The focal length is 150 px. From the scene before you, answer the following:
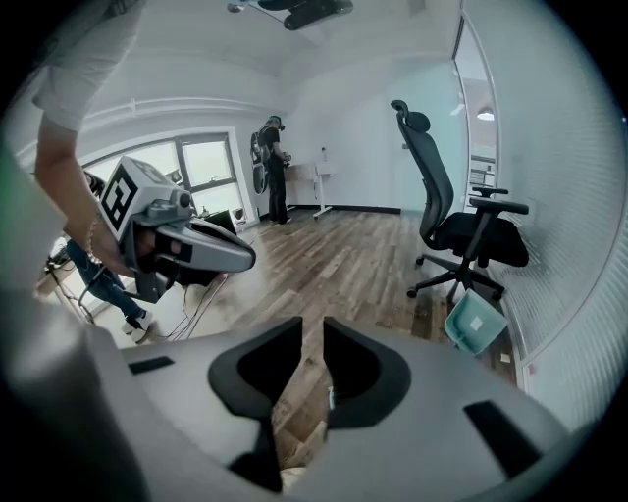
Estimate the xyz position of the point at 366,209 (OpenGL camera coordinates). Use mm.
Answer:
(897, 655, -2483)

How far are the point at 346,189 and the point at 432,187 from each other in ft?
6.763

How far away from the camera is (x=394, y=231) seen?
1.671m

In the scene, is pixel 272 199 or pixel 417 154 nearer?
pixel 417 154

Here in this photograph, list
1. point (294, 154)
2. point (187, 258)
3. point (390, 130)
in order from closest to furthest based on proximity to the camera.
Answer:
1. point (187, 258)
2. point (390, 130)
3. point (294, 154)

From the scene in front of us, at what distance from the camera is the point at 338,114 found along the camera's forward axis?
1926 millimetres

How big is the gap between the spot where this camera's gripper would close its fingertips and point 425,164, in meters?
0.821

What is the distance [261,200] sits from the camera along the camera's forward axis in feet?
9.160

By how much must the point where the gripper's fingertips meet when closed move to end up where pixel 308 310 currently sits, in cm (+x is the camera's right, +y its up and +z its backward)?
(-3.4, -33.5, -75.3)

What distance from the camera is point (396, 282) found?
0.947m

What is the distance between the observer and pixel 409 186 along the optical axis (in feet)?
6.251

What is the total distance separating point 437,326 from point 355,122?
2.681 meters

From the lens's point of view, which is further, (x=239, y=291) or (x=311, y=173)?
(x=311, y=173)

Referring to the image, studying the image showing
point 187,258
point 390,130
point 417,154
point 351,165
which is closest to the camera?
point 187,258

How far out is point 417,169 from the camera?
172.7 centimetres

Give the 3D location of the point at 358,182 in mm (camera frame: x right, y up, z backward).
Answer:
(729, 1074, -2331)

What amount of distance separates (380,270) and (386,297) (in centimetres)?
29.0

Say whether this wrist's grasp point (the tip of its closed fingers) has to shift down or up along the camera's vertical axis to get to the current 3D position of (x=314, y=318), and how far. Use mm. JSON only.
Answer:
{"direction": "down", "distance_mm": 359}

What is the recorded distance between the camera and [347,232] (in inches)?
71.54

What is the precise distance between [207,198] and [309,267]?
2289mm

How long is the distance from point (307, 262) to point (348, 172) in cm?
183.6

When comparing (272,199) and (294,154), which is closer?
(272,199)

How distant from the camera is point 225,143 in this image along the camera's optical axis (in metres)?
2.168

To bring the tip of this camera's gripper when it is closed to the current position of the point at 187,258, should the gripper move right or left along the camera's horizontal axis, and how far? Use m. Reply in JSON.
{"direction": "left", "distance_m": 0.134}

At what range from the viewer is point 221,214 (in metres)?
1.711

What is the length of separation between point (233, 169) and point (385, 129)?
105.43 inches

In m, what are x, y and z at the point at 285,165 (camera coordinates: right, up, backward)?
(-0.487, 1.315, -2.193)
